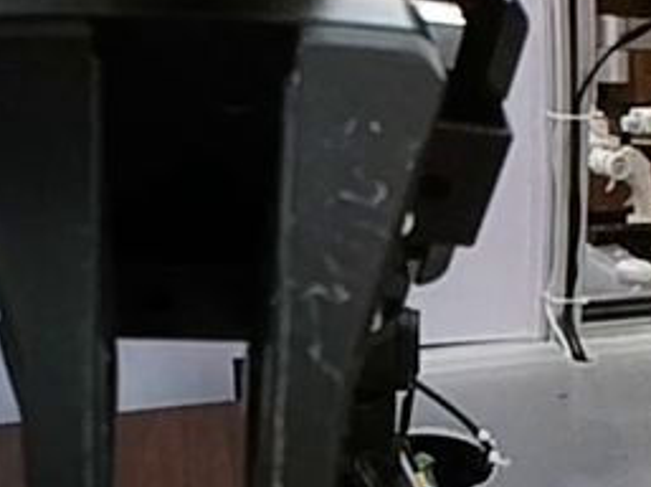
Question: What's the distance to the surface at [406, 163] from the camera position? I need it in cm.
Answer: 10.0

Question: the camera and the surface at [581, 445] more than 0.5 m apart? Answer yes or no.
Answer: yes

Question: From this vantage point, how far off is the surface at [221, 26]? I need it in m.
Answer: 0.106

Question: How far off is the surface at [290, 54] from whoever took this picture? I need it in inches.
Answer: 4.3

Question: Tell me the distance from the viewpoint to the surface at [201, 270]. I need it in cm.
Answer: 14.0

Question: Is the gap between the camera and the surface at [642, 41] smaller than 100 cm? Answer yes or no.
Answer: yes

